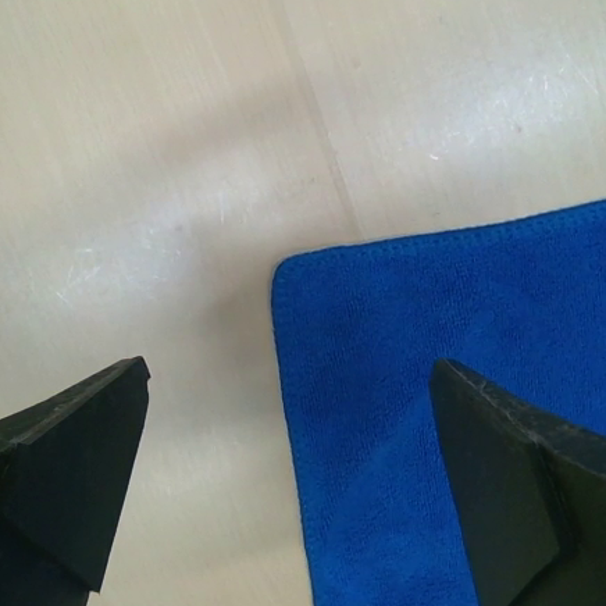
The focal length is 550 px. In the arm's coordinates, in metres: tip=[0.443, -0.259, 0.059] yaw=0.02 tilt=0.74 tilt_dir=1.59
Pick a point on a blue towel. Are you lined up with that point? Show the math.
Blue towel: at (603, 309)
Going straight down, the gripper lands at: (292, 340)
Gap right in the picture: about 0.104 m
Gap up in the picture: about 0.010 m
Picture right, in the arm's axes = (cos(yaw), sin(yaw)) = (cos(0.02), sin(0.02)) = (1.000, 0.020)
Picture up, in the arm's axes = (-sin(yaw), cos(yaw)) = (-0.020, 1.000)
Move = gap right * picture right + gap up * picture up = 0.104 * (1.000, 0.020) + 0.010 * (-0.020, 1.000) = (0.104, 0.012) m
New position = tip + move = (0.443, -0.259) + (0.104, 0.012) = (0.547, -0.247) m
Distance to move = sqrt(0.104^2 + 0.012^2) = 0.105 m
Lined up (within 0.02 m)? 0.105 >= 0.02, so no
